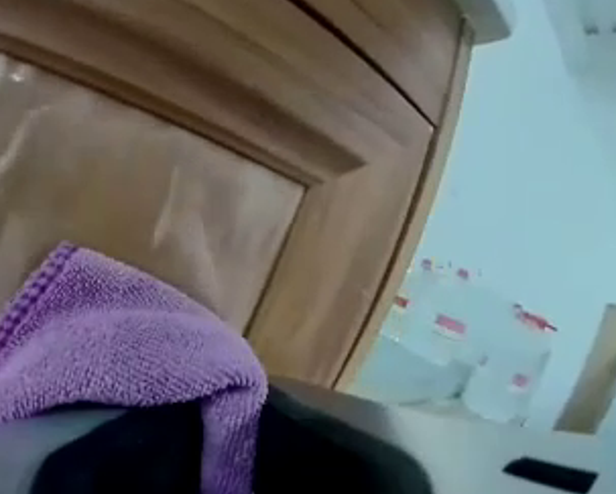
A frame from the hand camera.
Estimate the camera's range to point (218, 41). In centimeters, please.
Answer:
Close to 8.6 centimeters.
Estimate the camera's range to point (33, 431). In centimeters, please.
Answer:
Close to 4.8 centimeters.
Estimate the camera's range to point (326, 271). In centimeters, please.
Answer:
Close to 12.9 centimeters.
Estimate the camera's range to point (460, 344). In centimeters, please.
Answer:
Close to 164.1 centimeters.
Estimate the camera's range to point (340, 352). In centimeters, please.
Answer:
Close to 14.3 centimeters.
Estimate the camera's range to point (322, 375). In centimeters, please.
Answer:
Close to 14.1 centimeters.
